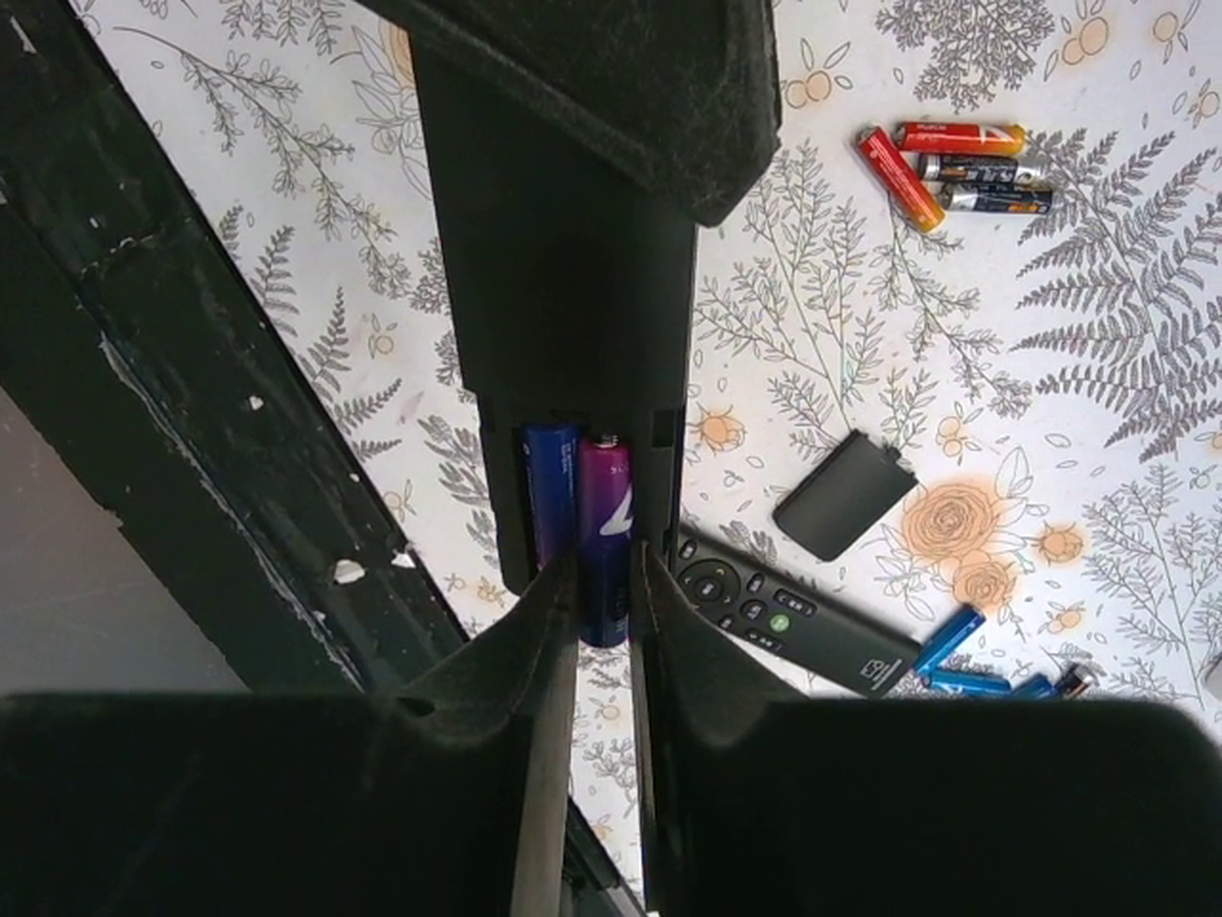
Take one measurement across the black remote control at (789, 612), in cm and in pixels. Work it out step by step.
True span ≈ 3.5 cm
Edge pixels: (771, 651), (802, 587)
Apparent span = sqrt((802 - 771)^2 + (651 - 587)^2) = 71 px
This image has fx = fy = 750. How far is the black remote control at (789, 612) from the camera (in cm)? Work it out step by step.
Distance from the camera = focal length * true span / apparent span = 750 * 3.5 / 71 = 37.0 cm
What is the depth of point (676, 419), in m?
0.128
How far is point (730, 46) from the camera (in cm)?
8.1
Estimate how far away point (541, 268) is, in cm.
11.0
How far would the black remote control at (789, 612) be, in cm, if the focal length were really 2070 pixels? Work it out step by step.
Distance from the camera = focal length * true span / apparent span = 2070 * 3.5 / 71 = 102.0 cm
